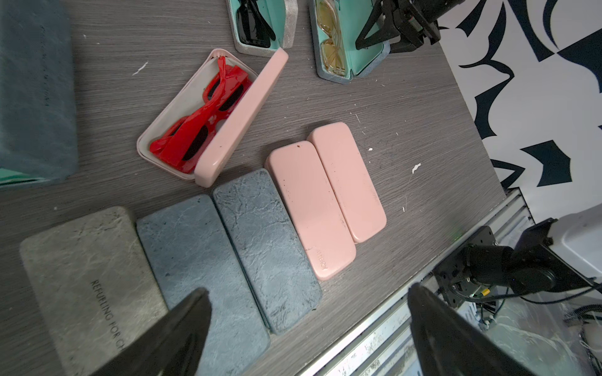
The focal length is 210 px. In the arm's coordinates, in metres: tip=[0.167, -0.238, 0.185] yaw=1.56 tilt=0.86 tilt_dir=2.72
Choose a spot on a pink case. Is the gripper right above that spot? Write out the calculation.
Pink case: at (333, 141)
Where the gripper would land: (249, 273)
Offset right in the image: about 0.106 m
Offset up in the image: about 0.161 m
Image right, in the arm's axes = (cos(yaw), sin(yaw)) = (cos(1.56), sin(1.56)) = (0.011, 1.000)
Image up, in the arm's axes = (-sin(yaw), cos(yaw)) = (-1.000, 0.011)
Move = offset right * image right + offset up * image up = 0.106 * (0.011, 1.000) + 0.161 * (-1.000, 0.011) = (-0.160, 0.108) m
Target = tip + move = (0.167, -0.238) + (-0.160, 0.108) = (0.007, -0.130) m
Distance to move = sqrt((-0.160)^2 + 0.108^2) = 0.193 m
Lined up (within 0.02 m)? 0.193 >= 0.02, so no
